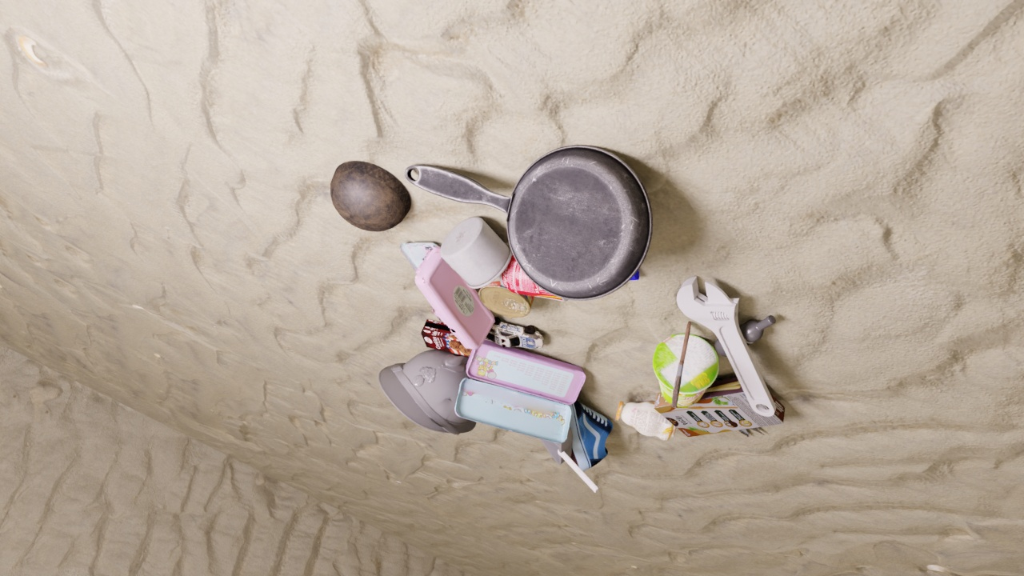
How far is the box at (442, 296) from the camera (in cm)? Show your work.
Edge pixels: (403, 244), (484, 341)
Real size ≈ 20.6 cm
Size in the image = √((484 - 403)² + (341 - 244)²) = 126 px
Focal length ≈ 730 px
Distance = focal length × real size / size in the image = 730 × 20.6 / 126 = 119.3 cm
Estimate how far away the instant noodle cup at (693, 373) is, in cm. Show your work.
Edge pixels: (682, 334), (682, 406)
Real size ≈ 11.4 cm
Size in the image = 406 - 334 = 72 px
Distance = focal length × real size / size in the image = 730 × 11.4 / 72 = 115.6 cm
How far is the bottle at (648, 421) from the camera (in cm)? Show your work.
Edge pixels: (620, 403), (672, 435)
Real size ≈ 11.2 cm
Size in the image = √((672 - 620)² + (435 - 403)²) = 61 px
Distance = focal length × real size / size in the image = 730 × 11.2 / 61 = 134.0 cm
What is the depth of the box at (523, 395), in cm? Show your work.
Edge pixels: (465, 367), (578, 396)
Real size ≈ 20.9 cm
Size in the image = √((578 - 465)² + (396 - 367)²) = 117 px
Distance = focal length × real size / size in the image = 730 × 20.9 / 117 = 130.4 cm
